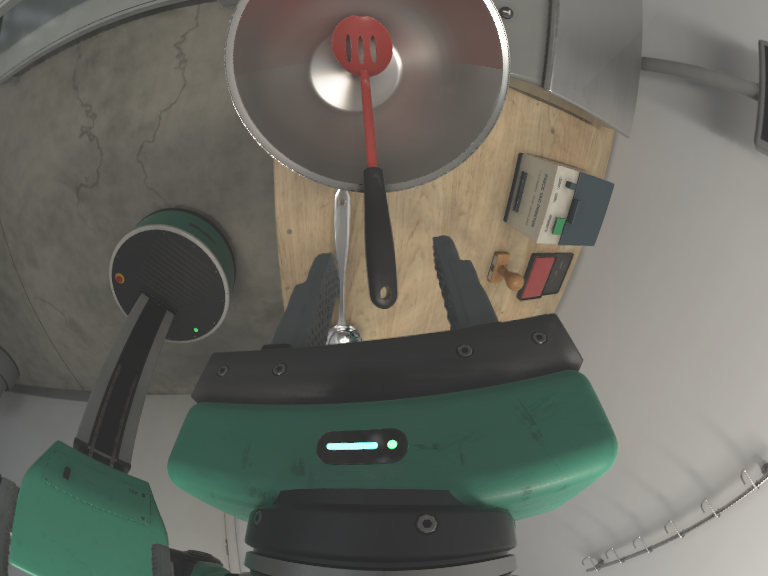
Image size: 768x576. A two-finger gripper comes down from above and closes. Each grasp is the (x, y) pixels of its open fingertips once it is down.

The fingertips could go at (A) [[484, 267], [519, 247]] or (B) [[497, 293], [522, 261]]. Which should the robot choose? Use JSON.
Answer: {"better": "B", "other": "misses"}

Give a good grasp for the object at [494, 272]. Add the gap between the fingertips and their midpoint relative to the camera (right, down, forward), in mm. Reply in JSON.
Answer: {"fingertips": [[492, 288], [524, 264]], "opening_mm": 75, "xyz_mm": [218, -21, 480]}

